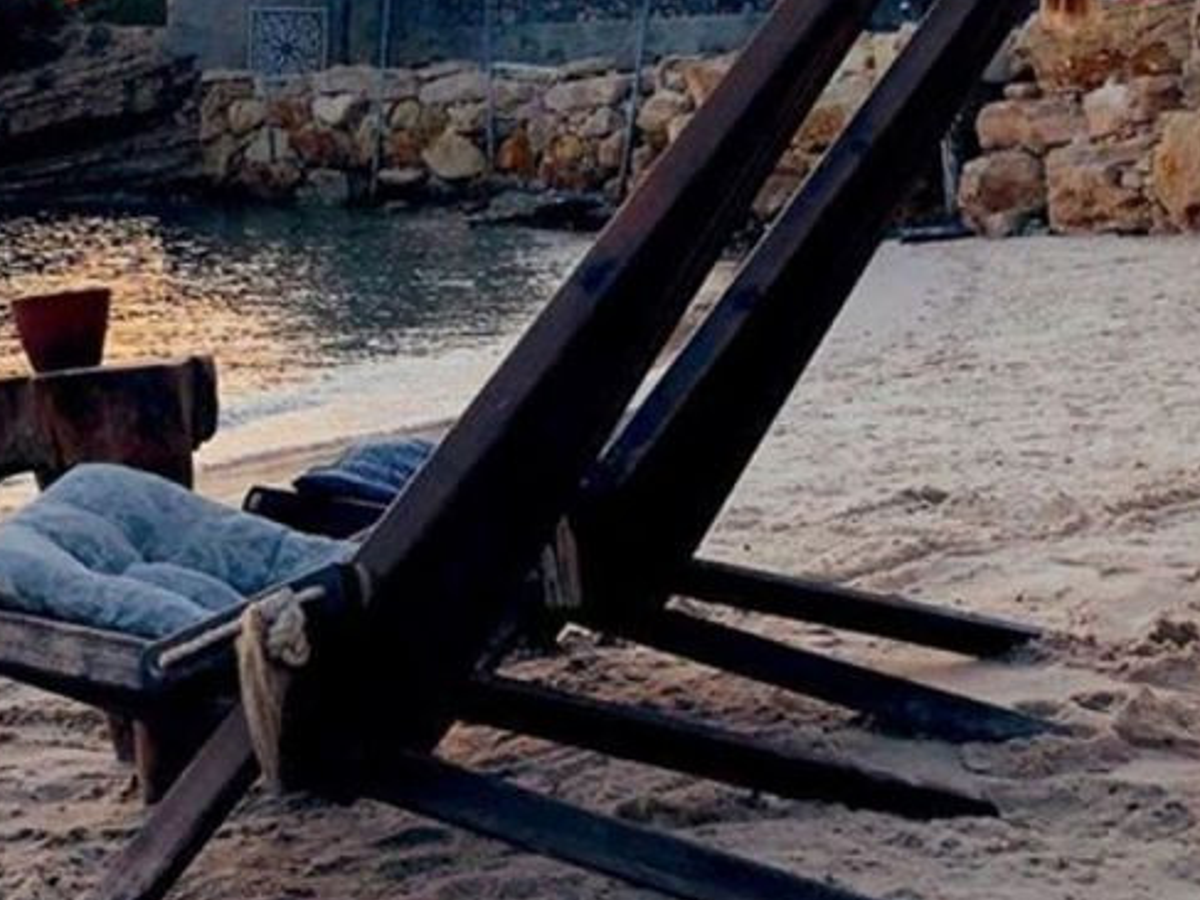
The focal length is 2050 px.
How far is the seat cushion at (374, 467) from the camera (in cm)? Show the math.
Edge pixels: (294, 482), (437, 442)
Physical size ~ 30.3 cm
Apparent size = sqrt((437 - 294)**2 + (482 - 442)**2) = 148 px
Distance = focal length * physical size / apparent size = 2050 * 30.3 / 148 = 419.7 cm
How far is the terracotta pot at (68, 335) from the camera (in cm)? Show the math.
Edge pixels: (10, 313), (112, 313)
Physical size ~ 22.4 cm
Apparent size = 112 - 10 = 102 px
Distance = focal length * physical size / apparent size = 2050 * 22.4 / 102 = 450.2 cm
